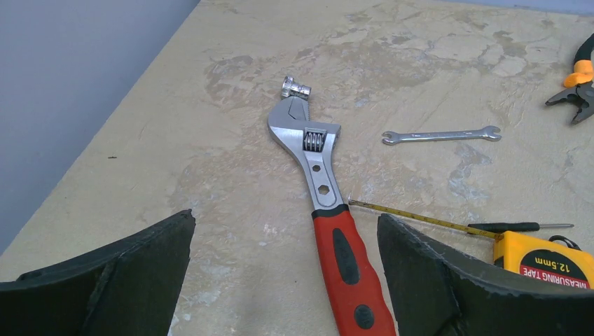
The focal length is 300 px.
In camera coordinates, pixel [341, 180] has a depth of 0.257 m.
The distance separating pixel [413, 223] and pixel [428, 156] is roughly 0.068 m.
From the viewpoint of this photo, pixel [365, 159] is 0.266 m away.
Between pixel [413, 223] and pixel [489, 19], the more distant from the lens is pixel [489, 19].
Pixel [341, 180] lies at a distance from pixel [489, 19] of about 0.300 m.
The vector from pixel [365, 159] to pixel [415, 178] has a length of 0.044 m.
